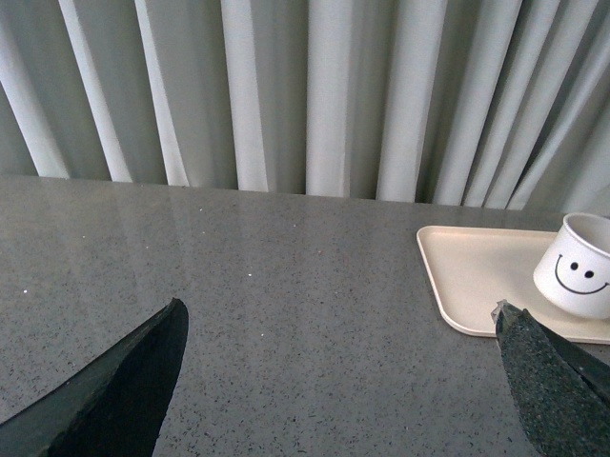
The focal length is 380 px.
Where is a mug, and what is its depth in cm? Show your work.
Location: (570, 247)
Endpoints: (571, 213), (571, 313)
Size in the image = 313 - 213 = 100 px
Physical size ≈ 11.2 cm
Distance = focal length · physical size / size in the image = 380 · 11.2 / 100 = 42.6 cm
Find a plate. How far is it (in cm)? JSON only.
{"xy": [467, 277], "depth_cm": 50.3}
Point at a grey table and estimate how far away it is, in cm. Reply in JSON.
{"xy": [286, 268], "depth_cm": 51.2}
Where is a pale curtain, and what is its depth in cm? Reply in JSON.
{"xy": [315, 94], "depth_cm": 60.4}
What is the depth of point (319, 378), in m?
0.362
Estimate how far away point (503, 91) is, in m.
0.564
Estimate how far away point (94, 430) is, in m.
0.064
